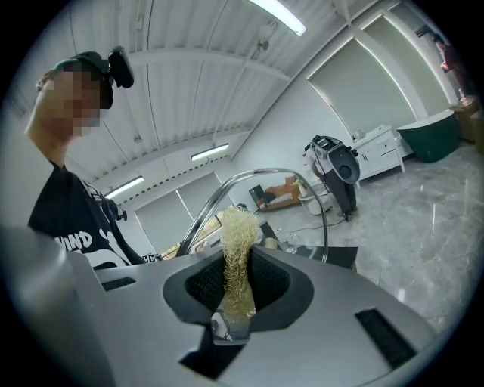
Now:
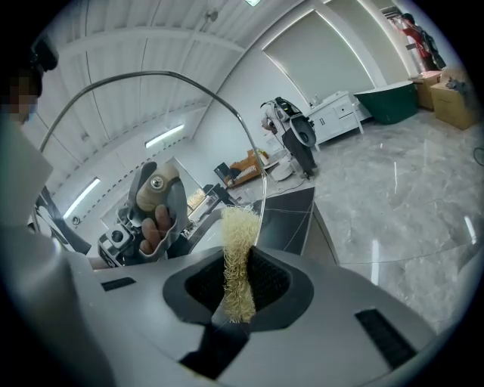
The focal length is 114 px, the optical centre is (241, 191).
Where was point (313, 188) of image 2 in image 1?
[356, 247]
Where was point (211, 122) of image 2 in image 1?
[253, 146]
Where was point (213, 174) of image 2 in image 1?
[247, 194]
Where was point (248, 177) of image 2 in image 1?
[282, 204]
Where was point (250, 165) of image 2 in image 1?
[286, 192]
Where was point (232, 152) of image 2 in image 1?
[269, 176]
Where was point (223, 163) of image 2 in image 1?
[259, 186]
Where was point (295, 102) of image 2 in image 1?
[337, 135]
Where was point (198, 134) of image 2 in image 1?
[239, 154]
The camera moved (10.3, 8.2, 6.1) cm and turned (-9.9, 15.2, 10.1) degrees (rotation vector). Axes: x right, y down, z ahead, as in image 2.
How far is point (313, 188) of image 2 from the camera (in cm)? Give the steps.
Same point in image 1: (356, 247)
Lens distortion: too large to triangulate
Depth by eye ~ 33.3 cm
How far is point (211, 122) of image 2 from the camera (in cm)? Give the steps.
Same point in image 1: (253, 146)
Lens distortion: too large to triangulate
Depth by eye ~ 344.7 cm
